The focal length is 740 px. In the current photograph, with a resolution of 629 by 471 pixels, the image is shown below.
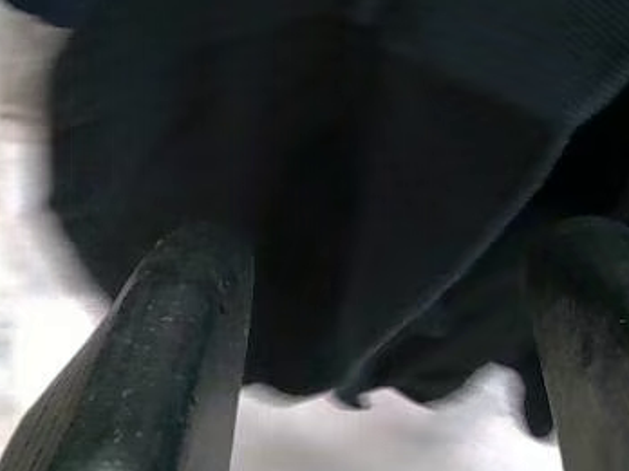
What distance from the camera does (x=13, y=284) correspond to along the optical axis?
33.50 inches

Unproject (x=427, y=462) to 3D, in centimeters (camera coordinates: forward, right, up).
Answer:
(85.6, 13.3, -26.5)

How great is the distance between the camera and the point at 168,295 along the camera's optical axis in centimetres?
7.2

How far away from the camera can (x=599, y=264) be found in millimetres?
82

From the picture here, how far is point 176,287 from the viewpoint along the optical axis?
7.4 cm

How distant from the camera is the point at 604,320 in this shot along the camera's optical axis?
0.075 metres

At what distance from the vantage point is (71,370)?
2.64 inches

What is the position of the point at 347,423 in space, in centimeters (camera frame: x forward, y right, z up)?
(86.0, 4.0, -21.9)

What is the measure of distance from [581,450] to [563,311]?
0.053 feet

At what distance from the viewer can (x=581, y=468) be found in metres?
0.081

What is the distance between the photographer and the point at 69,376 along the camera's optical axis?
67mm

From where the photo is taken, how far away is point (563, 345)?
0.087m

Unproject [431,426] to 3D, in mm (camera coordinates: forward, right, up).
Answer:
(881, 141, -229)
